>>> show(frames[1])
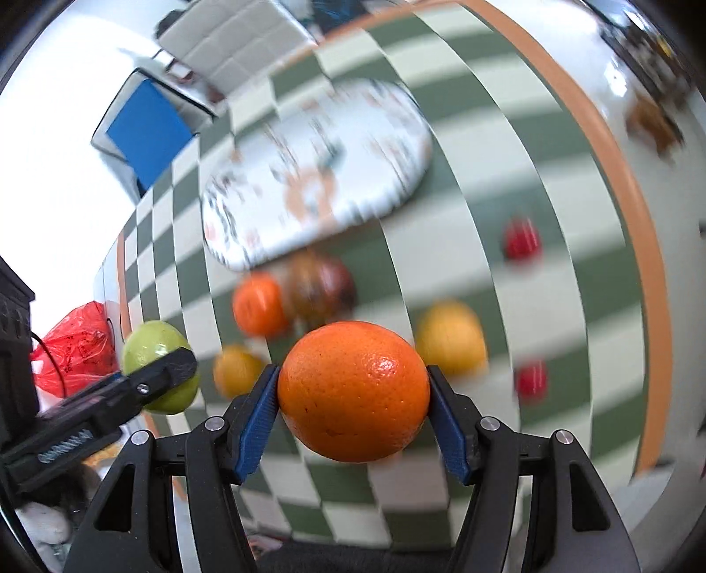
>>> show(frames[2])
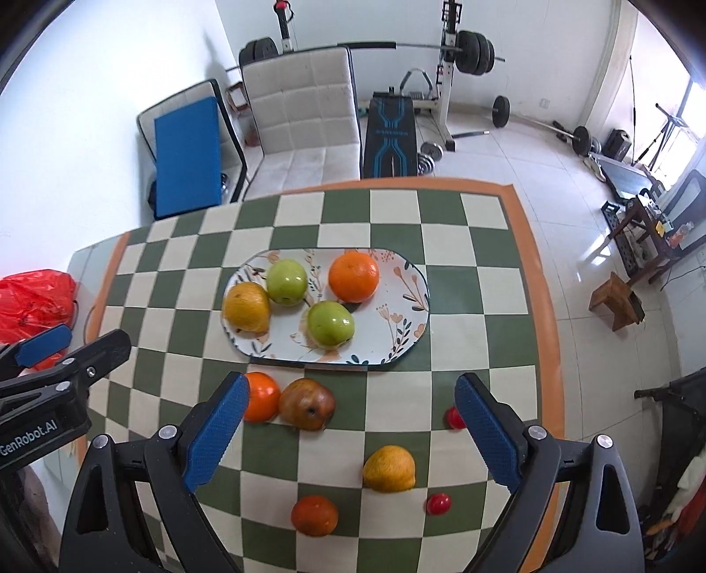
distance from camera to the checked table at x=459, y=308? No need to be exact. 35 centimeters
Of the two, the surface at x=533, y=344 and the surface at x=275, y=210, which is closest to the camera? the surface at x=533, y=344
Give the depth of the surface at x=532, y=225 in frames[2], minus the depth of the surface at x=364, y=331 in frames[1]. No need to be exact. 115 centimeters
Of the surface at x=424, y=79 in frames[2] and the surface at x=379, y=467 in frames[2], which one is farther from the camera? the surface at x=424, y=79 in frames[2]
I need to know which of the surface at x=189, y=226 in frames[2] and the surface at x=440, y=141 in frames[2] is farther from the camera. the surface at x=440, y=141 in frames[2]
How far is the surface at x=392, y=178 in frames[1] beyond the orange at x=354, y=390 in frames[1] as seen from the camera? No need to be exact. 15 centimeters
